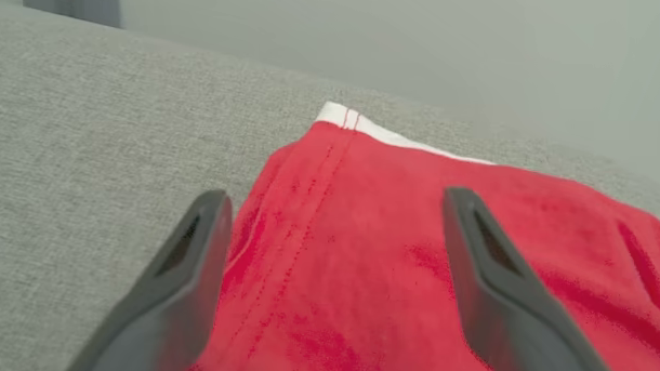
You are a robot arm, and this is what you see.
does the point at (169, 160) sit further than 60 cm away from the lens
no

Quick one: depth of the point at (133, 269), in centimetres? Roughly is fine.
19 cm, roughly.

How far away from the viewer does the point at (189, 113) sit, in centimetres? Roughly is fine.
Roughly 26 cm.

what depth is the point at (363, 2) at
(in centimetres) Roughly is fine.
Roughly 55 cm.

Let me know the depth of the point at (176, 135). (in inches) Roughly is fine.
Roughly 10 in.

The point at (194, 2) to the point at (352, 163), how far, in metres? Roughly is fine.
About 0.47 m.

